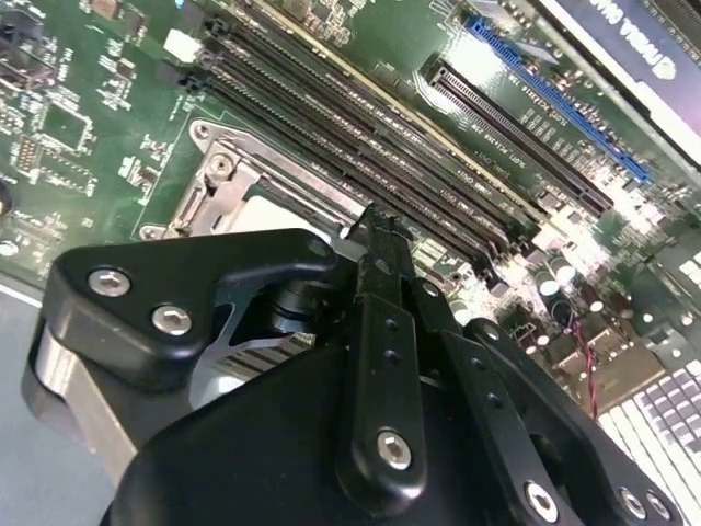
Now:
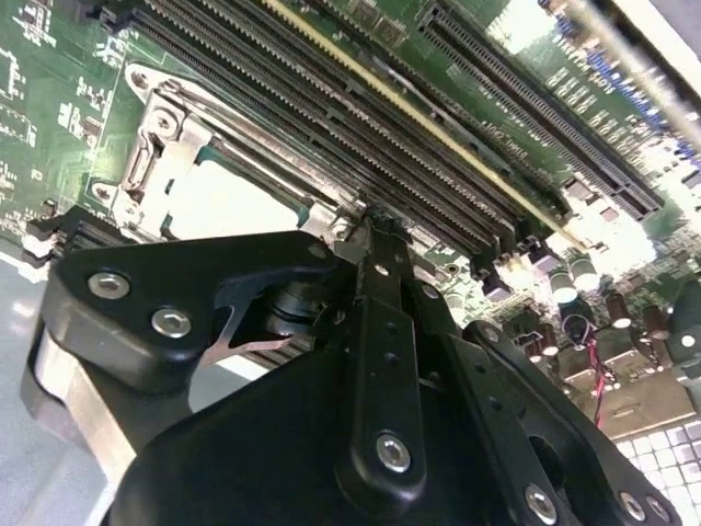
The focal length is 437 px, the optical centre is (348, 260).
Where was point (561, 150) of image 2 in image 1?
[536, 167]
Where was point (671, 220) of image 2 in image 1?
[620, 218]
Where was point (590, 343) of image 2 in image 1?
[576, 325]
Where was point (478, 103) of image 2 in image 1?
[471, 138]
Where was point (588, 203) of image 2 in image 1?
[558, 210]
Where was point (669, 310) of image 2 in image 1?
[629, 297]
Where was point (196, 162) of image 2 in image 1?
[244, 199]
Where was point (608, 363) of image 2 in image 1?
[590, 343]
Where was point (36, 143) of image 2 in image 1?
[94, 193]
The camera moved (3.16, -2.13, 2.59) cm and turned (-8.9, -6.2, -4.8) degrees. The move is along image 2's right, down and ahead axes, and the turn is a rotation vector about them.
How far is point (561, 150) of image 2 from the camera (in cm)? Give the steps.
Same point in image 1: (536, 167)
Lens distortion: small
Corrected for the turn = (536, 167) rotated by (8.9, 6.2, 4.8) degrees = (617, 106)
Disparity in x = 617 - 561 = 56 px
Pixels from centre = 617 - 348 = 269 px
Depth = (focal length * move right - pixels from centre * move ahead) / disparity = (437 * 3.16 - 269 * 2.59) / 56 = (1380.92 - 696.71) / 56 = 684.21 / 56 = 12.2 cm
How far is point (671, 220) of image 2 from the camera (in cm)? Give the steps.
Same point in image 1: (620, 218)
Lens distortion: small
Corrected for the turn = (620, 218) rotated by (8.9, 6.2, 4.8) degrees = (705, 169)
Disparity in y = 169 - 220 = -51 px
Pixels from centre = 169 - 260 = -91 px
Depth = (focal length * move down - pixels from centre * move ahead) / disparity = (437 * (-2.13) - (-91) * 2.59) / (-51) = (-930.81 - (-235.69)) / (-51) = -695.12 / (-51) = 13.6 cm
